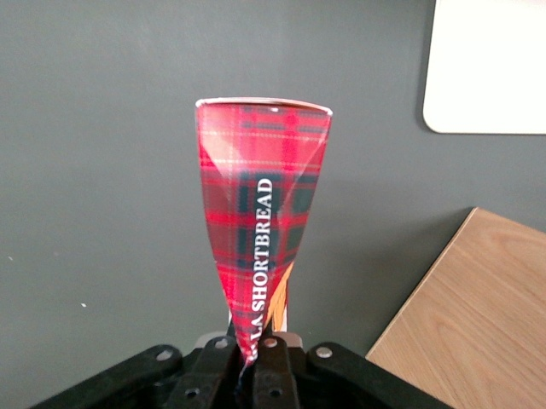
**Need depth of the box near x=260, y=221 from the camera.
A) 0.153 m
B) 0.102 m
C) 0.067 m**
B)

**How far is the spot at x=223, y=48 from me, looking through this camera?
A) 0.303 m
B) 0.501 m
C) 0.829 m**
B)

**Next: the spot at x=182, y=155 or the spot at x=159, y=342, which is closer to the camera?
A) the spot at x=182, y=155
B) the spot at x=159, y=342**
A)

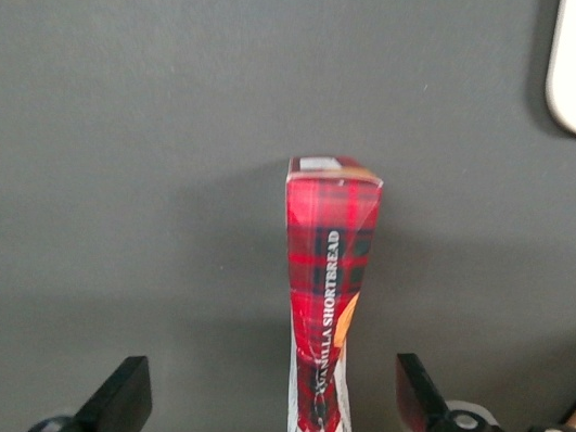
**Need depth of the red cookie box near x=324, y=305 from the camera.
A) 0.177 m
B) 0.380 m
C) 0.083 m
D) 0.816 m**
A)

**How far is the spot at x=260, y=297 from me, looking through this camera?
A) 0.135 m
B) 0.290 m**
B)

**Next: the spot at x=306, y=263 or the spot at x=189, y=289, which is closer to the camera?
A) the spot at x=306, y=263
B) the spot at x=189, y=289**
A)

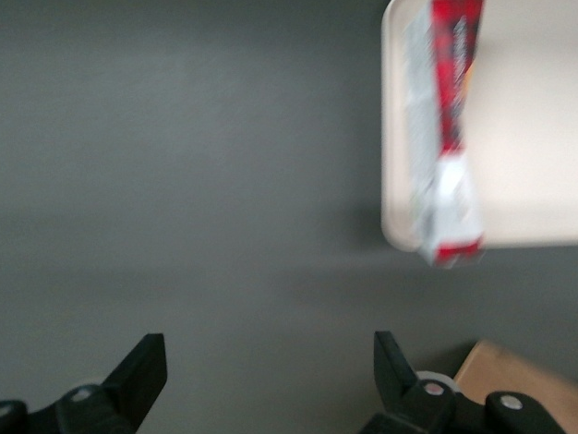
**Need depth of the tray near x=531, y=114 from the camera.
A) 0.370 m
B) 0.222 m
C) 0.134 m**
A)

**How far is the box near x=449, y=125 from me, looking through this camera?
A) 0.562 m
B) 0.278 m
C) 0.137 m**
B)

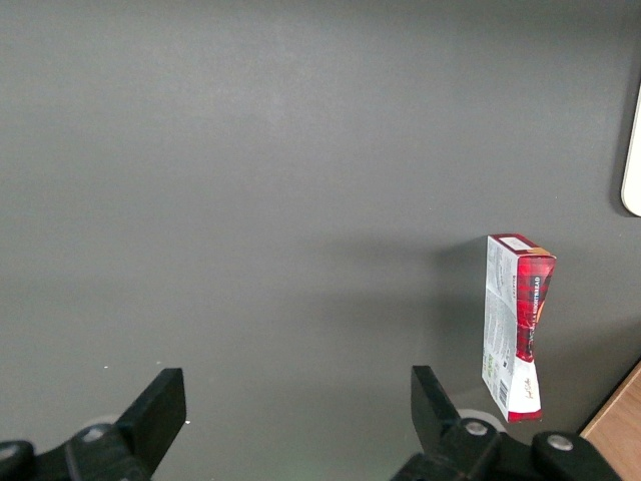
**Need depth of the red cookie box near x=516, y=325 from the camera.
A) 0.888 m
B) 1.798 m
C) 3.642 m
D) 0.438 m**
D)

**How far is the spot at x=598, y=276 from me, looking through this camera?
A) 0.518 m
B) 0.880 m
C) 2.541 m
D) 1.496 m**
A)

